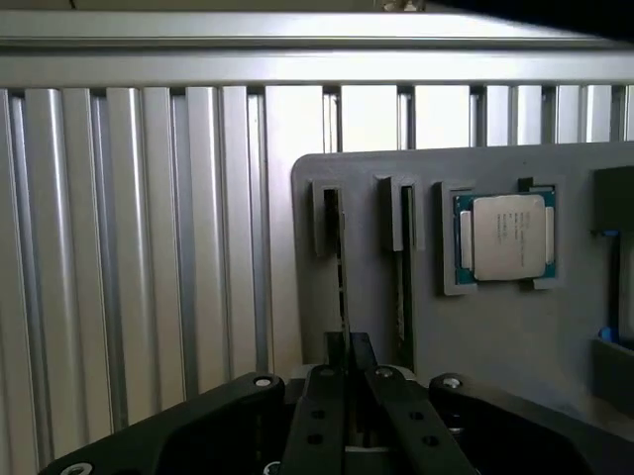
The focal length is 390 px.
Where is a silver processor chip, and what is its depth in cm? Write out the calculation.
Position in the image: (509, 222)
Edges: (510, 195), (510, 279)
Apparent size = 279 - 195 = 84 px
True size: about 4.2 cm
Distance = focal length * true size / apparent size = 390 * 4.2 / 84 = 19.5 cm
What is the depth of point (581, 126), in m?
0.213
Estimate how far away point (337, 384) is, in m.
0.107
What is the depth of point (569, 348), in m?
0.213
